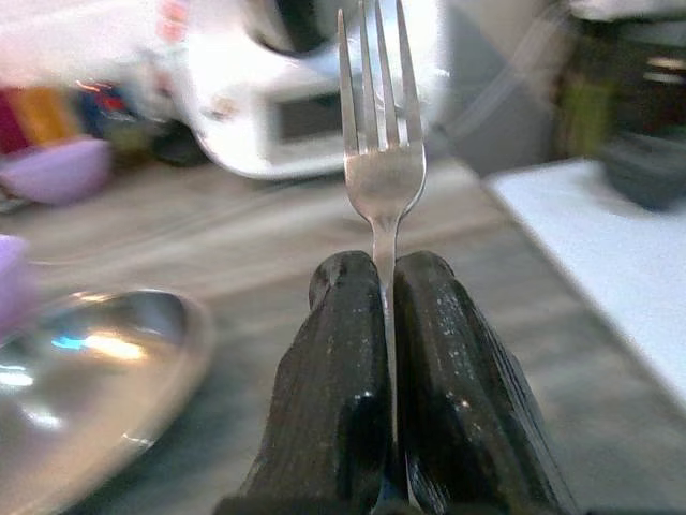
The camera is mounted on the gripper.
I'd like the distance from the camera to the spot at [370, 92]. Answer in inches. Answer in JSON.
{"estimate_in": 5.2}
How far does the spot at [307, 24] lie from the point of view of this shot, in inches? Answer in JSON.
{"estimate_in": 16.9}
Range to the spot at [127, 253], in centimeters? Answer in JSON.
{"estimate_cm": 39.2}
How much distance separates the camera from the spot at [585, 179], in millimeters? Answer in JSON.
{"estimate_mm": 364}
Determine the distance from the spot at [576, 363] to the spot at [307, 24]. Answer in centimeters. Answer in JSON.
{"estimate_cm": 38.7}
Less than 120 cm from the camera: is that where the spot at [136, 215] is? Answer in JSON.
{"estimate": true}
